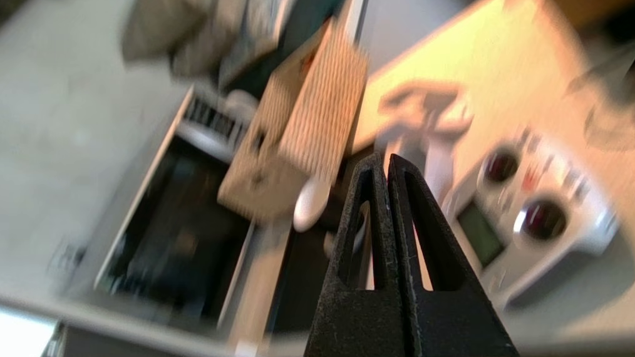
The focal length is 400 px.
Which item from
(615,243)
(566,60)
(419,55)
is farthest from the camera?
(419,55)

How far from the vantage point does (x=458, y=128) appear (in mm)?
686

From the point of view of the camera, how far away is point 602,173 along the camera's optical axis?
446mm

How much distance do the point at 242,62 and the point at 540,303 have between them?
117.5cm

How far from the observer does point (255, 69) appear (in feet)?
4.467

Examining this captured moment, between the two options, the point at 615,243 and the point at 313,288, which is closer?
the point at 615,243

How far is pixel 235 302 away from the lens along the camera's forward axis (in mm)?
958

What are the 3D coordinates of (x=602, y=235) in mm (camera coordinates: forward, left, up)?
(390, -293, -58)

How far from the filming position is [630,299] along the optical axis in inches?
13.95

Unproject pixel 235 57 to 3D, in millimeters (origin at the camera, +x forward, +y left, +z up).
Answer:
(1363, 268, 402)

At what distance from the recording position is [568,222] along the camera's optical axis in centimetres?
40.4

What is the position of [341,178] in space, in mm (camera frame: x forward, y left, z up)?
(872, -54, 1)

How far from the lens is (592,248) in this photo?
40.7 cm

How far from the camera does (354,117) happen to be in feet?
3.278

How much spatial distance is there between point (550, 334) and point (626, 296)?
8.0 centimetres

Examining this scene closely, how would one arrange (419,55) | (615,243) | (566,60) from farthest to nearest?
1. (419,55)
2. (566,60)
3. (615,243)

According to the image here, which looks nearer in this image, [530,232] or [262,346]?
[530,232]

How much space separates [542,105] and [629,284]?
30.2 cm

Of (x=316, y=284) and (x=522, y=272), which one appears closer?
(x=522, y=272)

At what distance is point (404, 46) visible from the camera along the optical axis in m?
1.469

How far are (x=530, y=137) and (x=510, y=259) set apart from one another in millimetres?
180

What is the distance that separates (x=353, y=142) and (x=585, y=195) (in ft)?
1.851

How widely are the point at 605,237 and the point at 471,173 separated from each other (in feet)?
0.653
